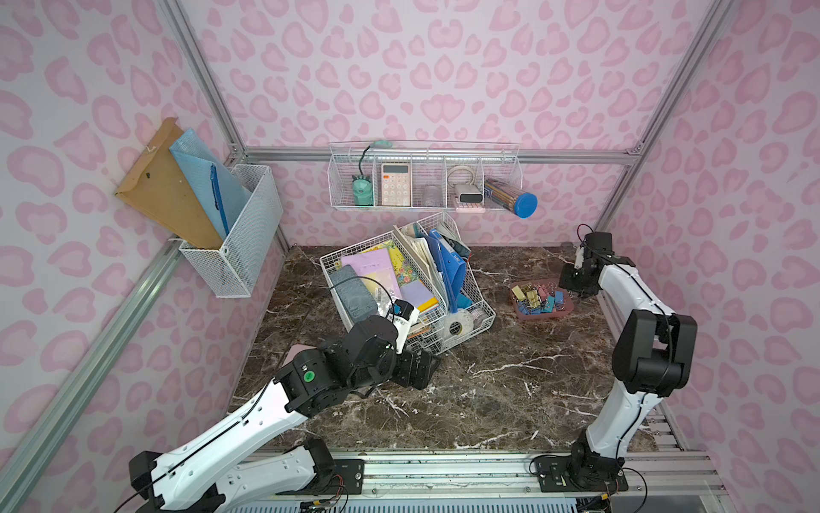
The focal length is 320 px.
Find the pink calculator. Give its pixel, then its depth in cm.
(395, 178), 96.3 cm
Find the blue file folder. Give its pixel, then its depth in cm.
(451, 266), 89.5 cm
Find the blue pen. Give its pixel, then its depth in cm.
(219, 203), 68.9 cm
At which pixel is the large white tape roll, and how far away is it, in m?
(466, 320), 0.949 m
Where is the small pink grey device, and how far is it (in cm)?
(468, 198), 90.8 cm
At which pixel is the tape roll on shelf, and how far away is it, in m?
(456, 167), 0.972 m
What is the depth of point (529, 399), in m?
0.862
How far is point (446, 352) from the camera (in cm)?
95.0
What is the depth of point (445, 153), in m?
0.964
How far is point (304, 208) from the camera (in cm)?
113.4
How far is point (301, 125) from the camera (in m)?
0.919
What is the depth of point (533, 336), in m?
0.988
